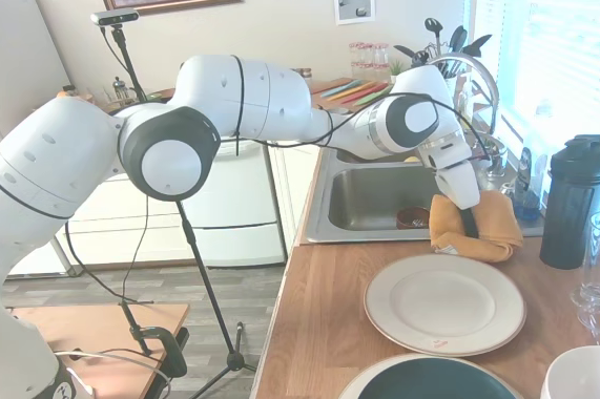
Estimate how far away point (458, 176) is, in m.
0.699
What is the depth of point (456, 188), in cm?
70.2
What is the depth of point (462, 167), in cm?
69.9
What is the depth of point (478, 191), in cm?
69.9
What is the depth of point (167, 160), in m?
0.480
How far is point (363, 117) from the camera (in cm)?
74.0
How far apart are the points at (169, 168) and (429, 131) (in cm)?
42.9
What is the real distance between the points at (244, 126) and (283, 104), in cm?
6.2
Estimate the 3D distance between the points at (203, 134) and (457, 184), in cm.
42.6
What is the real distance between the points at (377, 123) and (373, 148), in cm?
5.4
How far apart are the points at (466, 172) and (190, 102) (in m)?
0.451
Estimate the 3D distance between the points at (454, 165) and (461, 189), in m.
0.045
